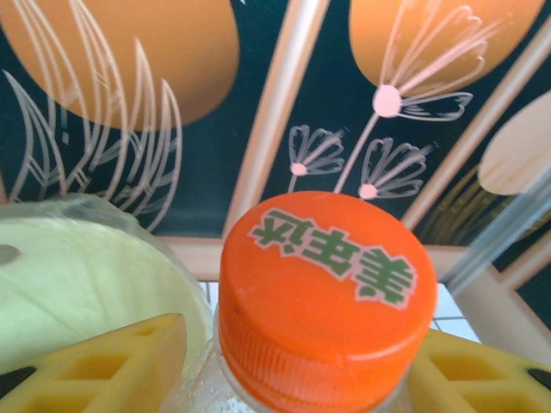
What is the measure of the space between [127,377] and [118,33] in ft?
1.259

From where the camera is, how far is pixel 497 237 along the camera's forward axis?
77.0 centimetres

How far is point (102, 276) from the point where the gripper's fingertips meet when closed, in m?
0.319

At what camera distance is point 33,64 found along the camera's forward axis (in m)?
0.353

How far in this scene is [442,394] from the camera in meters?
0.057

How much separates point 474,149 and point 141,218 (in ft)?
1.873

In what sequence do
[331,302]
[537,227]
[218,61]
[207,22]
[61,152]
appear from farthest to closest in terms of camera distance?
[537,227]
[61,152]
[218,61]
[207,22]
[331,302]

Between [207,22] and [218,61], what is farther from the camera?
[218,61]

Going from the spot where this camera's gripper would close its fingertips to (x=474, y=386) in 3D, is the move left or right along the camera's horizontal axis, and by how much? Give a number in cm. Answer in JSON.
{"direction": "right", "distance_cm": 3.4}

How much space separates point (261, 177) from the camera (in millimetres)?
527

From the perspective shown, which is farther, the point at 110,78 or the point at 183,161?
the point at 183,161

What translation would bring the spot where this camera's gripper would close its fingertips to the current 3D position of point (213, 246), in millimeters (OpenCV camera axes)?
(-108, 34, 512)

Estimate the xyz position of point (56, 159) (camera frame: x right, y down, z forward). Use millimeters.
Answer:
(-278, -62, 431)

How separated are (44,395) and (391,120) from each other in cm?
52.3

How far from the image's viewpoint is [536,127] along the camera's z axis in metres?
0.586

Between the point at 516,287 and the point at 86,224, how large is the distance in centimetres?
84.5

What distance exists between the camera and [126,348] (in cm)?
7.2

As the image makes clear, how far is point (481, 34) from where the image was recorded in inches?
17.44

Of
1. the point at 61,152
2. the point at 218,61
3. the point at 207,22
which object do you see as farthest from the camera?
the point at 61,152

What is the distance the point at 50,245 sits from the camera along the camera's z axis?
319 mm

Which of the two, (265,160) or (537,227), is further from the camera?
(537,227)

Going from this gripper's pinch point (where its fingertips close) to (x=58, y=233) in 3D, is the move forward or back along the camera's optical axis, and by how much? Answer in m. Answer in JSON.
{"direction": "forward", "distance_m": 0.218}

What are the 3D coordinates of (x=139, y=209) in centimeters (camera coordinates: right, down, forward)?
(-20.4, 0.2, 51.7)

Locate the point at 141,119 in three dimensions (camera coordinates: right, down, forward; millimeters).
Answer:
(-164, -111, 420)

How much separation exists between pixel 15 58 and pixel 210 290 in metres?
0.457

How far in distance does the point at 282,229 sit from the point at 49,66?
40.5cm

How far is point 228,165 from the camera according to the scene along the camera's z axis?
0.498 metres
